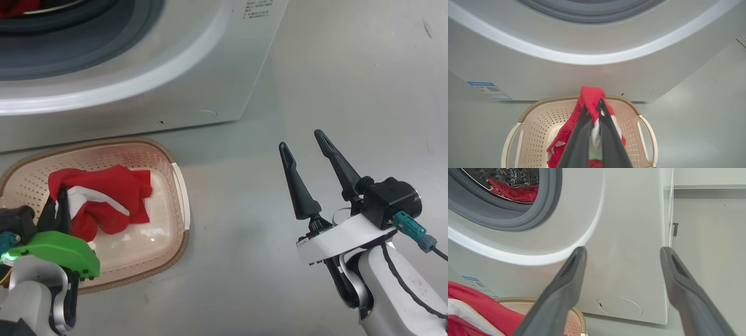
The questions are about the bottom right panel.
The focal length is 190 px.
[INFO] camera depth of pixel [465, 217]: 15.1 inches
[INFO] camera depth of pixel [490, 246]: 16.6 inches
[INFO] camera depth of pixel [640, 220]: 9.5 inches
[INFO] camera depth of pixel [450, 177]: 15.5 inches
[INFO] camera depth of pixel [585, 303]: 18.1 inches
